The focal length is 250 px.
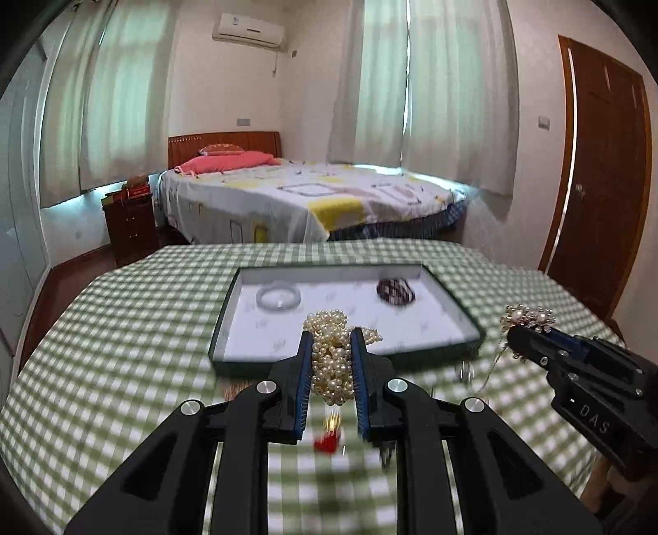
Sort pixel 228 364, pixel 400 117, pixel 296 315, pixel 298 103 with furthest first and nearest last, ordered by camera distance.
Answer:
1. pixel 298 103
2. pixel 400 117
3. pixel 296 315
4. pixel 228 364

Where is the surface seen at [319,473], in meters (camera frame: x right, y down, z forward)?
(-0.011, 0.164, 0.163)

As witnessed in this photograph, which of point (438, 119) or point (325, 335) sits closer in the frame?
point (325, 335)

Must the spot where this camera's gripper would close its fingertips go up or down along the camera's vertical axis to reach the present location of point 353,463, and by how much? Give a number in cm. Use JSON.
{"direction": "down", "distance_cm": 12.6}

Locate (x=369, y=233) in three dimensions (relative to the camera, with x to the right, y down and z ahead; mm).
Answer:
(126, -146, 851)

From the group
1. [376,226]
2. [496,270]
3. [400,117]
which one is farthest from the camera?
[400,117]

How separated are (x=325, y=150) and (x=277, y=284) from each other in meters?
2.341

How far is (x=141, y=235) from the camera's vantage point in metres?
1.648

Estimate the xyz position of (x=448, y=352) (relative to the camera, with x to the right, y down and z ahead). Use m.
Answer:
(0.139, 0.092, 0.271)

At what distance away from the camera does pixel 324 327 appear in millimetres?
142

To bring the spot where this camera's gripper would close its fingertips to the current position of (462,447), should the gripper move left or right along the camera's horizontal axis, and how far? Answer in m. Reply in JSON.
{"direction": "right", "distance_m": 0.039}

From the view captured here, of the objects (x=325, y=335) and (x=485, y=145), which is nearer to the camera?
(x=325, y=335)

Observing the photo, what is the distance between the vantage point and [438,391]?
0.243m

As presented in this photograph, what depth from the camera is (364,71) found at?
163.0cm

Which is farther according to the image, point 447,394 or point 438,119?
point 438,119

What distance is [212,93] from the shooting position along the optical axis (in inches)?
74.96

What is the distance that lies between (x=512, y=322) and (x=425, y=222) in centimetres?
117.1

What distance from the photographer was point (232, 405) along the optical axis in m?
0.068

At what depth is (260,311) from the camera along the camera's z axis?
1.164 feet

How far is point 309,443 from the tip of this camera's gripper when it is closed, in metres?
0.131

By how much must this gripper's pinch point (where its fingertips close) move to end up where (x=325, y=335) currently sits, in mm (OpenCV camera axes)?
(-4, -2, 6)

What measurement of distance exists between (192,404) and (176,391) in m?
0.211

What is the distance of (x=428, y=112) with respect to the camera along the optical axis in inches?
58.34

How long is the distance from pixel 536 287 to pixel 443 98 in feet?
5.286

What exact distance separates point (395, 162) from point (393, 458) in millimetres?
2047

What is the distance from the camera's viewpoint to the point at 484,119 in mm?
1245

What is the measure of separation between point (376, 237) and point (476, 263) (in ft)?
1.277
